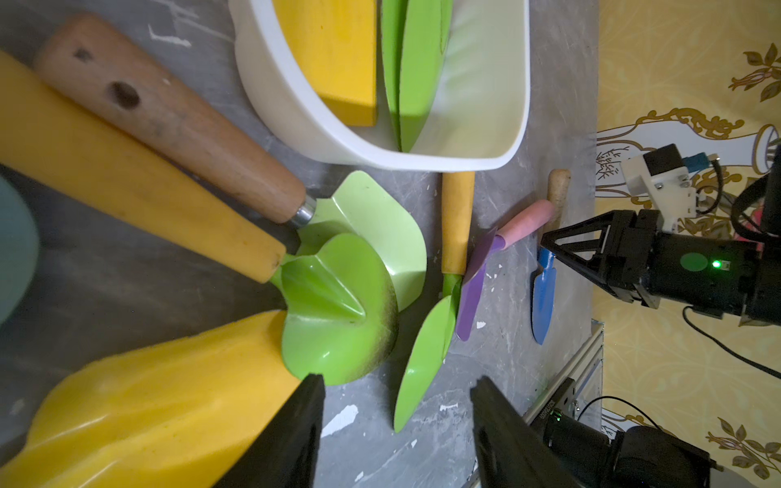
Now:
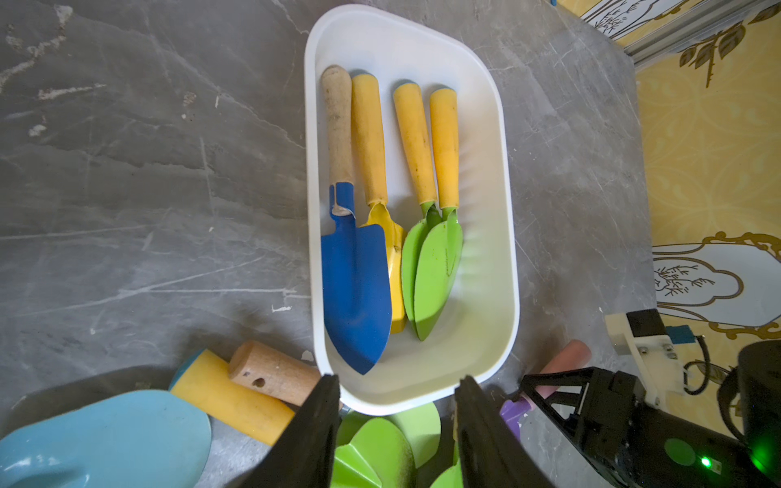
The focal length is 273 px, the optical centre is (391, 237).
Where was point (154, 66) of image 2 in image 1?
out of view
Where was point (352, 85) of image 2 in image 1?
out of view
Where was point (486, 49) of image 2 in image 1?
out of view
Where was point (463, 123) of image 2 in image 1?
out of view
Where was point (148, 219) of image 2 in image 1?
out of view
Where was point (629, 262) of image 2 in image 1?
[581, 135]
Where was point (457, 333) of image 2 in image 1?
[445, 147]
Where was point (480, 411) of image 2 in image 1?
on the gripper
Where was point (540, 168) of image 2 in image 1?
out of view
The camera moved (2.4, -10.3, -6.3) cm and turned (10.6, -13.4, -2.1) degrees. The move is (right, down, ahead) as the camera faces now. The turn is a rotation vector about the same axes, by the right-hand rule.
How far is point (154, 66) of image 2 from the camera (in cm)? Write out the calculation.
Same point in image 1: out of view, so can't triangulate
Estimated depth ≈ 17.7 cm
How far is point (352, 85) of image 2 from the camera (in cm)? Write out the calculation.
Same point in image 1: out of view, so can't triangulate
Estimated depth ≈ 21.9 cm
